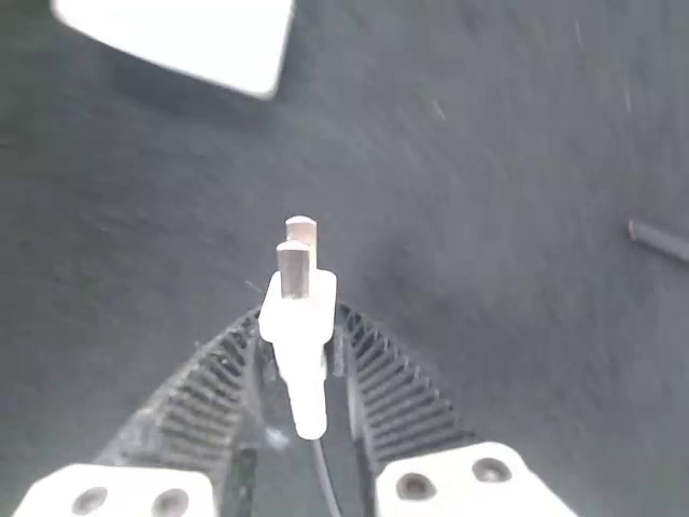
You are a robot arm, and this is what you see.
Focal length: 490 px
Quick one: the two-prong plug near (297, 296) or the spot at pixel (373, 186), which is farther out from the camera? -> The spot at pixel (373, 186).
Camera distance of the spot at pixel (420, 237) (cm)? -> Approx. 15 cm.
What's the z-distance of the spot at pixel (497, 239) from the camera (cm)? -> Approx. 16 cm.
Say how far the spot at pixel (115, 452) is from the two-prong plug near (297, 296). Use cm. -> Approx. 5 cm.
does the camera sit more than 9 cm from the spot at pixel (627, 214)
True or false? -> True.
